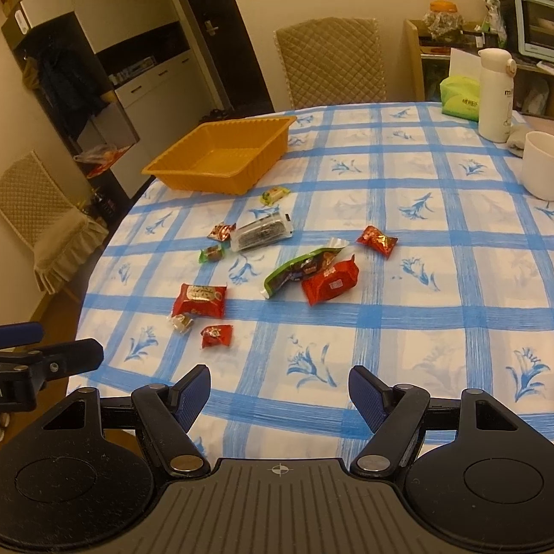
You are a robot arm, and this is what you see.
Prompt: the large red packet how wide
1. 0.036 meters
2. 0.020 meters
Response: 1.

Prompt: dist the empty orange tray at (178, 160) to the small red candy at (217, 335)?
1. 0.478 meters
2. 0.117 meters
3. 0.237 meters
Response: 1.

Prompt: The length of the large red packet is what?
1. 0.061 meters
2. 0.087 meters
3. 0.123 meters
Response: 1.

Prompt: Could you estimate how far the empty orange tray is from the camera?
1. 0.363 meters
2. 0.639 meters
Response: 2.

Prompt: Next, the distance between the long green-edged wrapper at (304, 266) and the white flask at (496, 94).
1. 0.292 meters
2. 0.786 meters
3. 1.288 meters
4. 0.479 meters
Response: 4.

